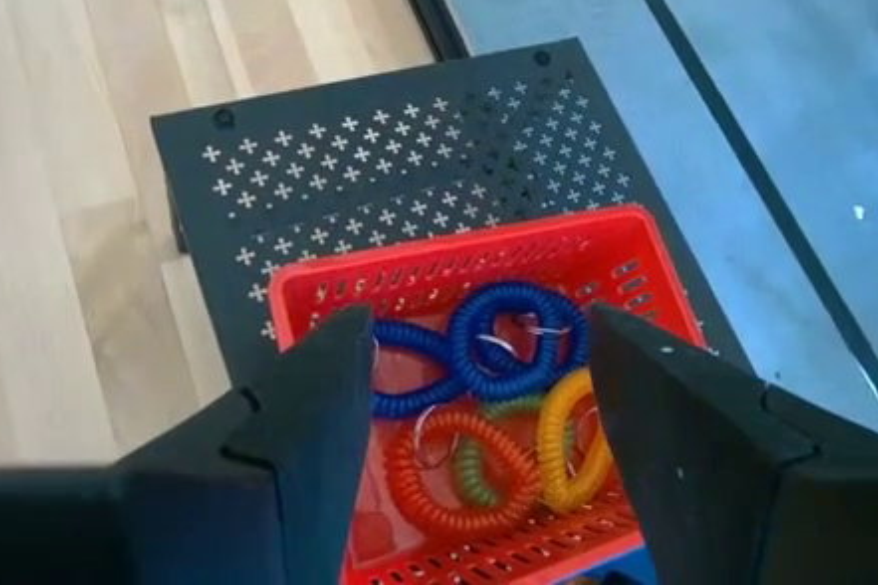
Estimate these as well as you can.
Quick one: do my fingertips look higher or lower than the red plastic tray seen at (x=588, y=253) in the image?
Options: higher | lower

lower

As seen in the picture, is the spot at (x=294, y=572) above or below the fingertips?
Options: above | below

below

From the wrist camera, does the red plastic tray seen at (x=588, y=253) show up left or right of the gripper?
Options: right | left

right

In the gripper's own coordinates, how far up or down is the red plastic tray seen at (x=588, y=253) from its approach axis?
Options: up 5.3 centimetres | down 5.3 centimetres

down 5.3 centimetres

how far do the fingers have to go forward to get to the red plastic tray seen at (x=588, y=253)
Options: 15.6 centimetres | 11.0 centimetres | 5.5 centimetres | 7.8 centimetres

15.6 centimetres

